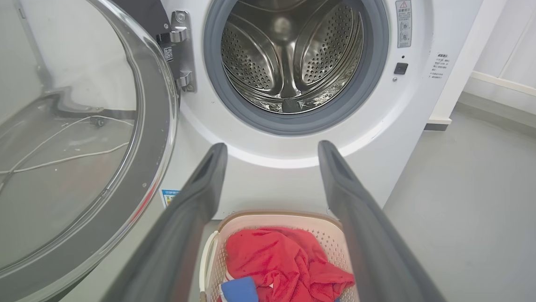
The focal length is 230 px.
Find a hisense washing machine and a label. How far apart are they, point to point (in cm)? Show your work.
Hisense washing machine: pixel (151, 89), depth ≈ 29.4 cm
Label: pixel (402, 4), depth ≈ 38.3 cm
Difference across the image ≈ 40.5 cm
Depth difference = 38.3 - 29.4 = 8.9 cm
Straight-line distance = √(difference across the image² + depth difference²) = √(40.5² + 8.9²) = 41.5 cm
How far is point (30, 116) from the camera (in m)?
0.208
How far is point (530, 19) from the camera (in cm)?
129.3
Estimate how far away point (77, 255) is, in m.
0.252
